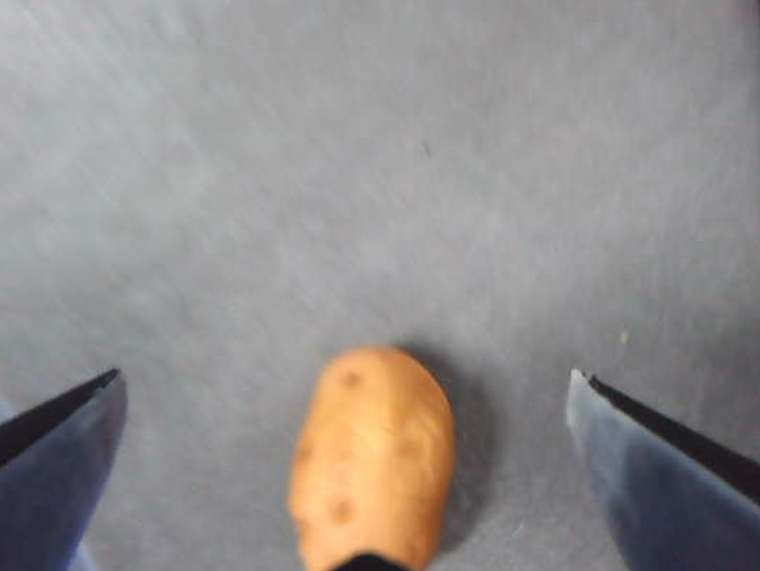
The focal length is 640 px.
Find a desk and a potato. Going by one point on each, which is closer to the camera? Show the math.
Desk: at (320, 151), depth: about 33.0 cm
Potato: at (373, 462), depth: about 22.3 cm
Compare the depths: 22.3 < 33.0
Closer: potato
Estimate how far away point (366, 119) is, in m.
0.33
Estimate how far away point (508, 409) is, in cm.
27.2
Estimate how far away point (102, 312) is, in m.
0.33
